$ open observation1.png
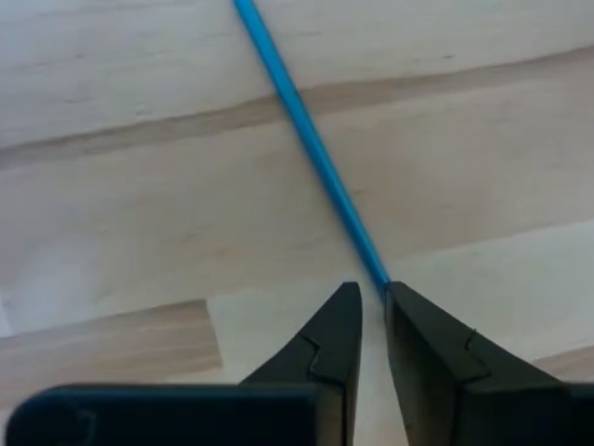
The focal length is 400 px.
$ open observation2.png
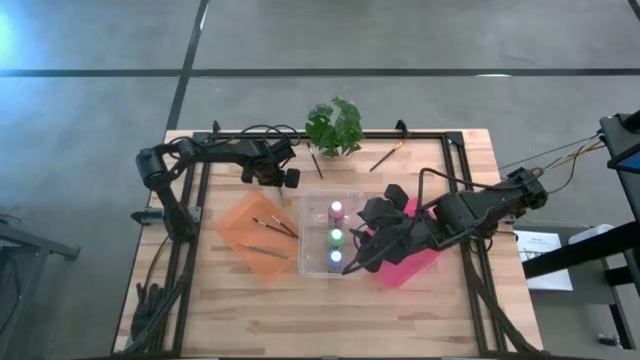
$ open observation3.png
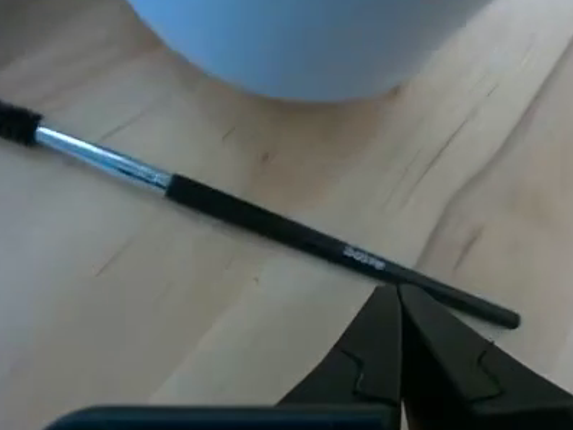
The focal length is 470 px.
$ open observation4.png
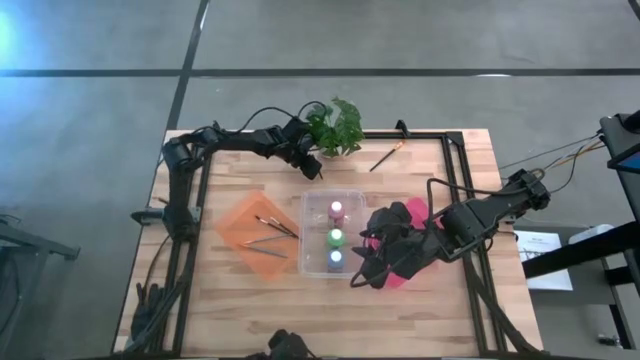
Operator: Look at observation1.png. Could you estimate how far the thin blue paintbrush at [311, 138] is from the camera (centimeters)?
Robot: 10.8 cm.
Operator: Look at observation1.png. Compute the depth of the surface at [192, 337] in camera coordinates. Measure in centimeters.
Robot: 11.9 cm.
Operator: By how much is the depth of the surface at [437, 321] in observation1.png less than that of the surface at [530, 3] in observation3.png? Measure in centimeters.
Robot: 8.0 cm.
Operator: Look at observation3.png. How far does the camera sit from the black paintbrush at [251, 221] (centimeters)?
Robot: 12.1 cm.
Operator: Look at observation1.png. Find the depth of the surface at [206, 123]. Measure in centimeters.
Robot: 10.8 cm.
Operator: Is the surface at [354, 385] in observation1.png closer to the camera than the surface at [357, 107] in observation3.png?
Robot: Yep.
